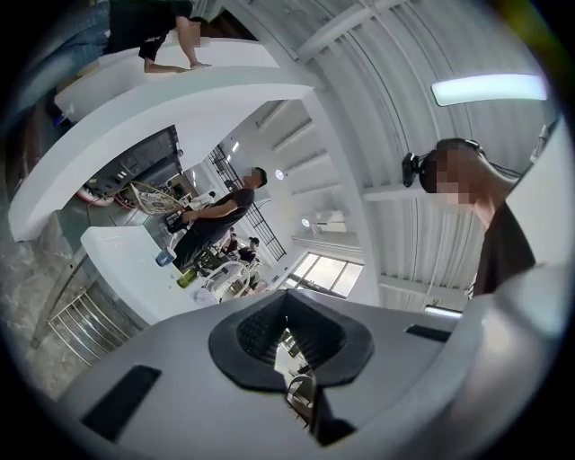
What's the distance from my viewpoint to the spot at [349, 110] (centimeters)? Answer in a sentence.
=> The distance between the lens and the spot at [349, 110] is 119.5 centimeters.
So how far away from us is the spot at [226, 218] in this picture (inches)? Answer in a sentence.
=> Along the camera's viewing axis, the spot at [226, 218] is 47.8 inches out.
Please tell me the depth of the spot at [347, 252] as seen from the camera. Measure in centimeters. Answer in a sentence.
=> The range from the camera to the spot at [347, 252] is 569.0 centimeters.
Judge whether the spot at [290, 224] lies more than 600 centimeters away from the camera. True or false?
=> True
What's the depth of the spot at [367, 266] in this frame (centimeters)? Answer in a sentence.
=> The estimated depth of the spot at [367, 266] from the camera is 223.5 centimeters.
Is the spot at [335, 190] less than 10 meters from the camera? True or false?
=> True
